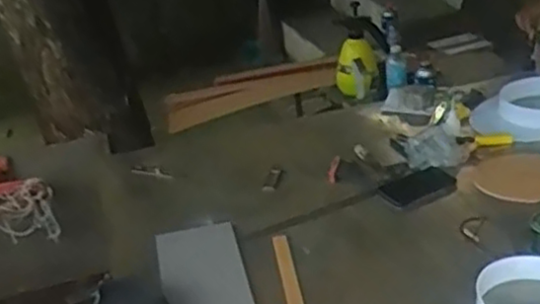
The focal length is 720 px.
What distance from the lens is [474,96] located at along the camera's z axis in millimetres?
1748

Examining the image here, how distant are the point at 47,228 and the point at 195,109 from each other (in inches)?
26.77

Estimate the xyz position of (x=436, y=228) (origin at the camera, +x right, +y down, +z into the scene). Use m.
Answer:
(0.314, 0.144, 1.343)

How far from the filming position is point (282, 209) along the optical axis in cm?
144.9

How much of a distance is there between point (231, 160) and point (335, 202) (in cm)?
34.3

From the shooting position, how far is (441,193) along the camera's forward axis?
144.0 cm

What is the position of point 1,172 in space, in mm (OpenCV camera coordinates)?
(-697, 54, 1928)

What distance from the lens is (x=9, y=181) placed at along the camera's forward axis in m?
1.909

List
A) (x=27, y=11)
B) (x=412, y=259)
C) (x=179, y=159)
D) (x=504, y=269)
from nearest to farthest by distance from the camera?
1. (x=504, y=269)
2. (x=412, y=259)
3. (x=179, y=159)
4. (x=27, y=11)

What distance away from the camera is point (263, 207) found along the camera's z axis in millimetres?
1469

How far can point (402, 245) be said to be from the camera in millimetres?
1328

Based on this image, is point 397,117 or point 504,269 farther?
point 397,117

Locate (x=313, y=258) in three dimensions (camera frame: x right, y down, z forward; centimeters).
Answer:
(8.1, 19.7, 133.3)

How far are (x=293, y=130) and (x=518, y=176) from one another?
54.1 cm

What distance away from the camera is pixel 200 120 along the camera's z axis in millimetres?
2443

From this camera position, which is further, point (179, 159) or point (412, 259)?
point (179, 159)

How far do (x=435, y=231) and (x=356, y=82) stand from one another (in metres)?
0.861

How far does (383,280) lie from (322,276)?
111 mm

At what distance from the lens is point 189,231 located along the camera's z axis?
136.1cm

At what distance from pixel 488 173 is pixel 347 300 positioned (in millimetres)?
443

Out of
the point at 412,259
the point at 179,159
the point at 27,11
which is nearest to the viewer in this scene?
the point at 412,259

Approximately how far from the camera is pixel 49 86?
2.146 meters

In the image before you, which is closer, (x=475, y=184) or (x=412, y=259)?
(x=412, y=259)
